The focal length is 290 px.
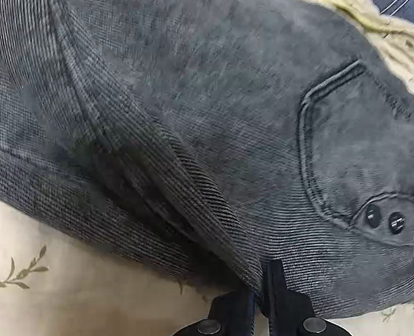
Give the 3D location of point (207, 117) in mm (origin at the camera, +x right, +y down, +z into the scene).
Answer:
(0, -20, 116)

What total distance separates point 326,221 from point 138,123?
9.5 cm

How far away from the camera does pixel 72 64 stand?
0.087 meters

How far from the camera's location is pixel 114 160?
0.094 metres

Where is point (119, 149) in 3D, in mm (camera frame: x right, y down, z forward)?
(-29, -6, 93)

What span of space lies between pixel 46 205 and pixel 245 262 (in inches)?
2.90

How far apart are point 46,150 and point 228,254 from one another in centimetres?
7.5

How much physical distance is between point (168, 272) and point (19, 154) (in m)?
0.069

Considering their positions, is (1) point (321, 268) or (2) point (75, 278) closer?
(2) point (75, 278)

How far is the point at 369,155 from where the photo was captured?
142 mm

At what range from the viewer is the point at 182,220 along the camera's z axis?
0.099m

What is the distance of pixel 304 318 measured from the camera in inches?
2.80

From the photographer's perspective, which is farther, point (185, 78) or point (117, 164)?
point (185, 78)

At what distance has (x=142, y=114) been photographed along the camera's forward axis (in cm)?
9.5

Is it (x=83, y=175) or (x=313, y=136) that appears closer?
(x=83, y=175)

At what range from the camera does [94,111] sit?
0.290 feet

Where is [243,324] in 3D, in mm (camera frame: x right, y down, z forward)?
(9, 45, 75)

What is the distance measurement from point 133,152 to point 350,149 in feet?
0.357

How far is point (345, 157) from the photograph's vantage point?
0.448 feet

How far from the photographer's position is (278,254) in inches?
4.41

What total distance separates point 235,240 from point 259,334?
0.047 metres
